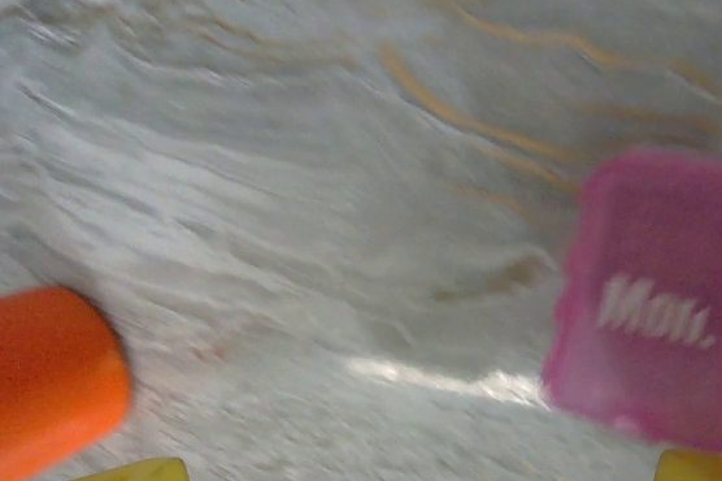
Is nudging the orange bottle at pixel <53, 372> to the right in the camera frame the way to close the gap between it and the gripper?
a: yes
b: no
Answer: a
Is nudging the orange bottle at pixel <53, 372> to the right in the camera frame the way to close the gap between it and the gripper?
a: yes
b: no
Answer: a
